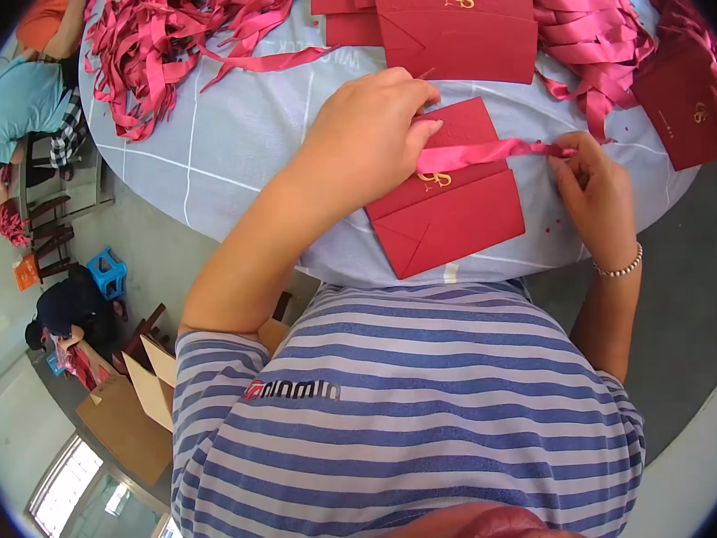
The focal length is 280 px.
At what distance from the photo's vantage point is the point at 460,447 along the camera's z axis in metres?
0.117

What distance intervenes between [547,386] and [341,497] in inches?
5.82

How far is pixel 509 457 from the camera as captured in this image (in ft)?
0.354

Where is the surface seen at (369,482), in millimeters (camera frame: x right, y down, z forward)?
(5, 109, 109)

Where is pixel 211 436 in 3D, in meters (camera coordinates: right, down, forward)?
(-0.098, 0.110, 0.139)

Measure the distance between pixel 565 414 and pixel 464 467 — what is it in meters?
0.085

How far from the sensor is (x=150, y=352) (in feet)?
1.745

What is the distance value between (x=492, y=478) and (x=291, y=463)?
0.355 ft

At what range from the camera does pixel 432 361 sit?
172 millimetres

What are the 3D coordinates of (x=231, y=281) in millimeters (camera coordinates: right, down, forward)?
(-96, 9, 192)

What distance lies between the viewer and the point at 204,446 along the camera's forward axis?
0.131 m

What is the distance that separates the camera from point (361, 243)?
27.1 cm

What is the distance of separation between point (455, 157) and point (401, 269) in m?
0.119

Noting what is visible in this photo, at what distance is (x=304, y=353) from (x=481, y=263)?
18.7cm

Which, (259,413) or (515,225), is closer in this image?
(259,413)

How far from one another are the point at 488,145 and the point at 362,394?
222mm

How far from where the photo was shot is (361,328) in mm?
196

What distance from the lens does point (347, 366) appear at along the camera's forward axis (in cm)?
17.4

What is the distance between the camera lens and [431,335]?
18.7 centimetres
